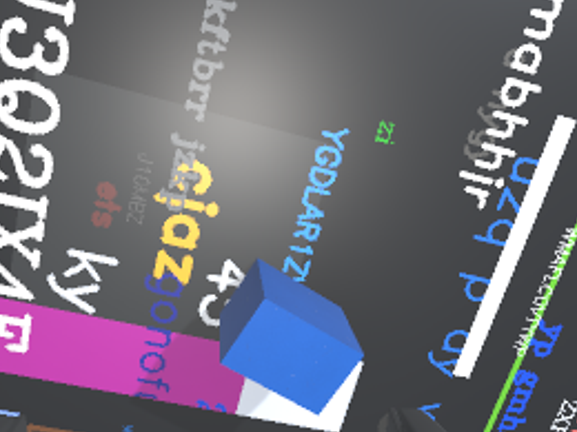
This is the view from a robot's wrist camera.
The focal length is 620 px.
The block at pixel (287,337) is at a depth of 20.8 centimeters.
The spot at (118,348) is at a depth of 25.0 centimeters.
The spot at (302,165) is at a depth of 24.0 centimeters.
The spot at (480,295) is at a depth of 26.1 centimeters.
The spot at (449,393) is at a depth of 27.2 centimeters.
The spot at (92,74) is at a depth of 22.4 centimeters.
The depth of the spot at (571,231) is 25.8 centimeters.
